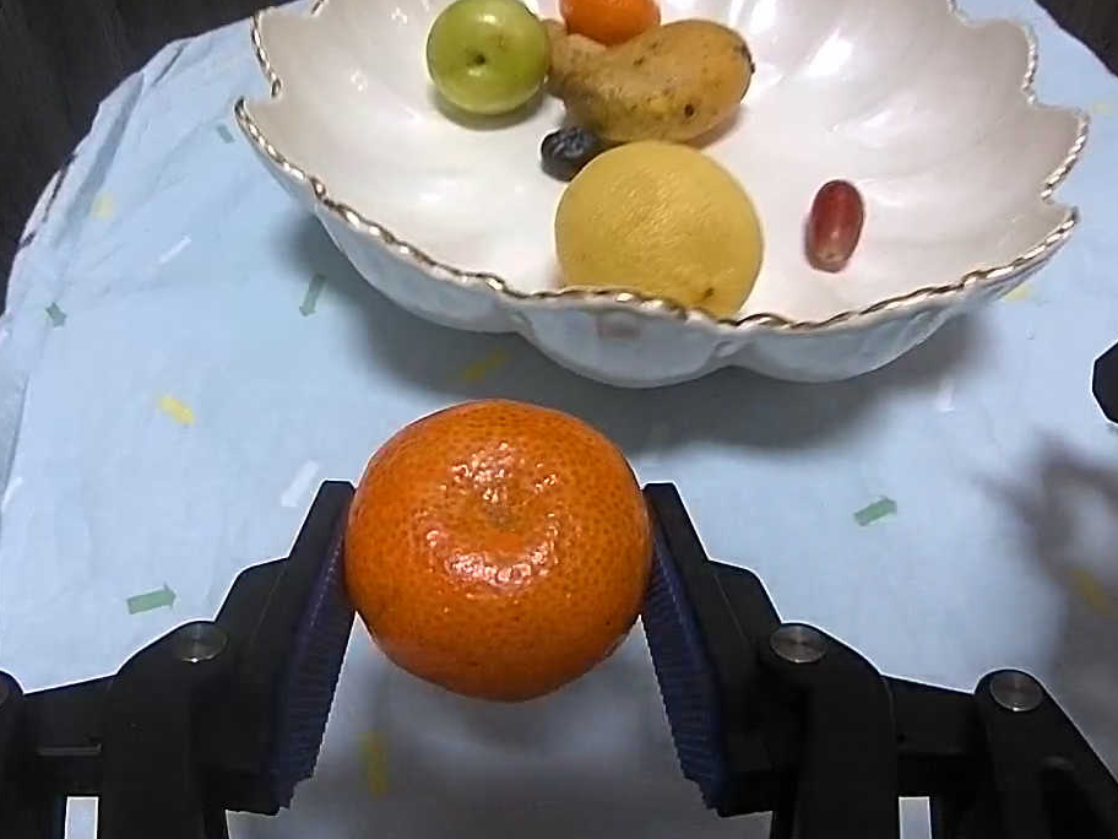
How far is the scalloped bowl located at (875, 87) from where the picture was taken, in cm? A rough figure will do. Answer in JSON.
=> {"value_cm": 28}
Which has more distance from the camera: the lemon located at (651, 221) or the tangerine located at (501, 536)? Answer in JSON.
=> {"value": "lemon"}
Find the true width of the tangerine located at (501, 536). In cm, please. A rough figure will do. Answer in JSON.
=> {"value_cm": 4}
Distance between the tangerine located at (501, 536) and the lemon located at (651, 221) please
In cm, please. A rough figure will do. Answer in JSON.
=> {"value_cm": 10}
